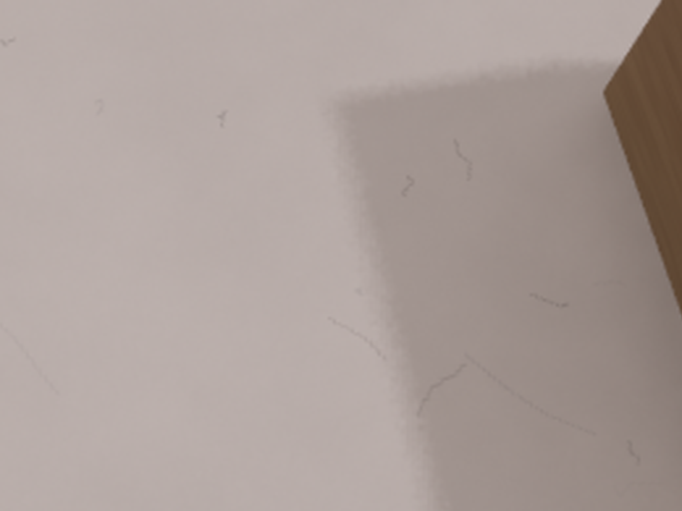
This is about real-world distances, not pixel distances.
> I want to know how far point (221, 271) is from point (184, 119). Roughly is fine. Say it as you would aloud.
three centimetres
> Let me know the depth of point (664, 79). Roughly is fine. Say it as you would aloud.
nineteen centimetres
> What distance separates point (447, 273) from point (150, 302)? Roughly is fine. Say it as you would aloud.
six centimetres
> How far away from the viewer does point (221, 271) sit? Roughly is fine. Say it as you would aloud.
nineteen centimetres
